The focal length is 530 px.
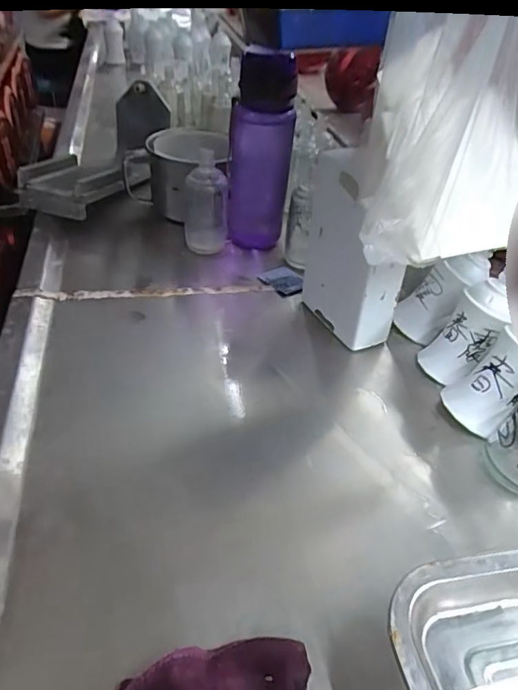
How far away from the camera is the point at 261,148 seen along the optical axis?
2.154 feet

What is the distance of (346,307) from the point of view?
0.54 meters

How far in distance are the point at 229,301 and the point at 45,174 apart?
386mm

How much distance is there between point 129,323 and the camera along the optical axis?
1.851 feet

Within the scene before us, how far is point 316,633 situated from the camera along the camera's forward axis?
1.701ft

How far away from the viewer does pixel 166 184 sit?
723mm

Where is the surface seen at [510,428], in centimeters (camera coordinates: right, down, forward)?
(20.7, 6.9, 43.3)

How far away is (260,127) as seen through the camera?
0.64 meters

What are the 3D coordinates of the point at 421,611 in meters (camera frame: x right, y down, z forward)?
(0.082, 0.135, 0.267)

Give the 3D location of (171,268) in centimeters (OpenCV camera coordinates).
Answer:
(-11.2, -9.7, 67.3)

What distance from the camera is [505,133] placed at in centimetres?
36.4

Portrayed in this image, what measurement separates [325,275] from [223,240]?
17.5 centimetres

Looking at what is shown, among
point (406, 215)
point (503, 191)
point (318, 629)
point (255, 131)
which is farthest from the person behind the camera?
point (255, 131)

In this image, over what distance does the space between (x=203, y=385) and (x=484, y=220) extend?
12.41 inches

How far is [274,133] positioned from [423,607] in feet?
1.76

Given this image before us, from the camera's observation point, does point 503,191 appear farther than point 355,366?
No

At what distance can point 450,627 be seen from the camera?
0.27 meters

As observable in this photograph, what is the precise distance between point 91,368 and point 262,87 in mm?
374

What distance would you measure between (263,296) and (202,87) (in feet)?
1.96

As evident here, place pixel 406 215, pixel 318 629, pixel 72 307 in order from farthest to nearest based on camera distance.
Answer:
pixel 72 307 > pixel 318 629 > pixel 406 215

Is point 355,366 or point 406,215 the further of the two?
point 355,366

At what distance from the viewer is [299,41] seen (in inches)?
22.24
